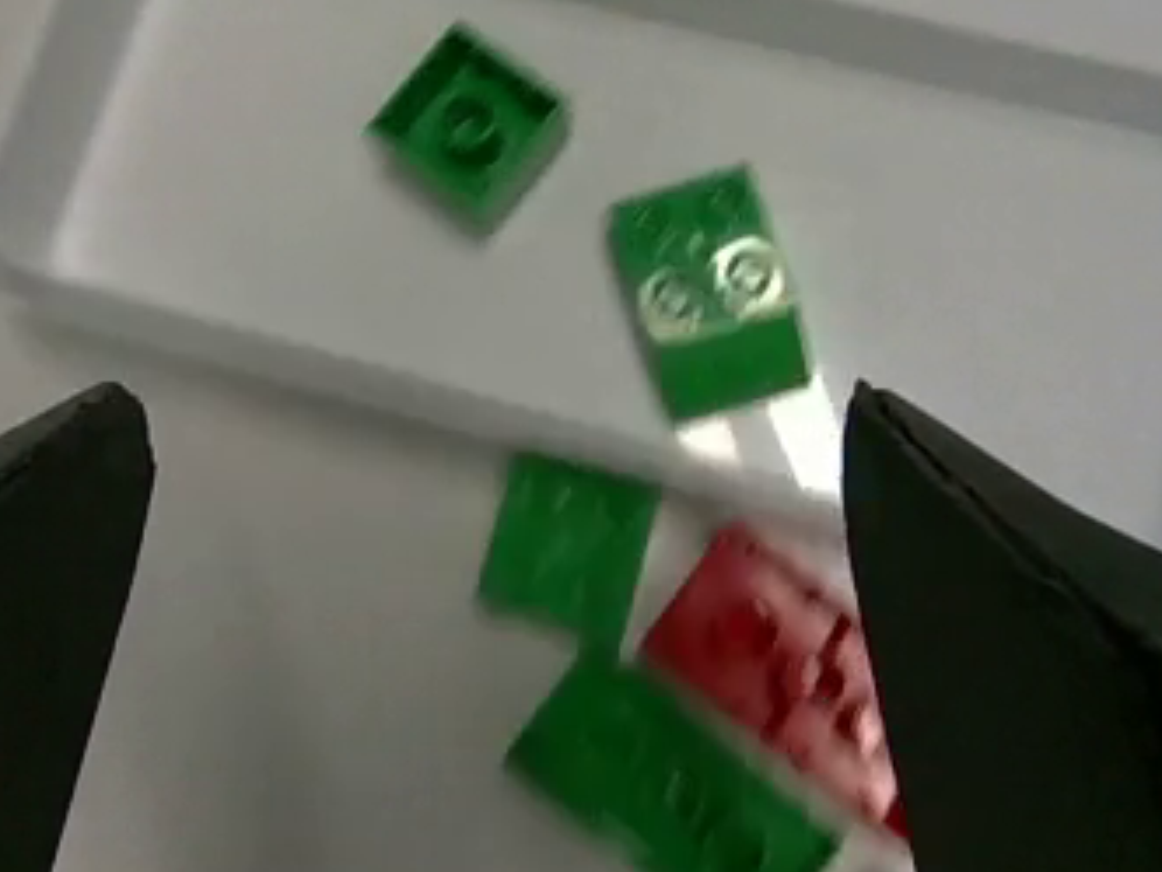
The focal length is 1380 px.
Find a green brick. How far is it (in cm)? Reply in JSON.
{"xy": [614, 754], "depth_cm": 25.0}
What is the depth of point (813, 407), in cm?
27.3
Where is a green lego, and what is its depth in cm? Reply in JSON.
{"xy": [694, 246], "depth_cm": 27.2}
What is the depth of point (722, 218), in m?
0.272
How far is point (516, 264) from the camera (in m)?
0.285
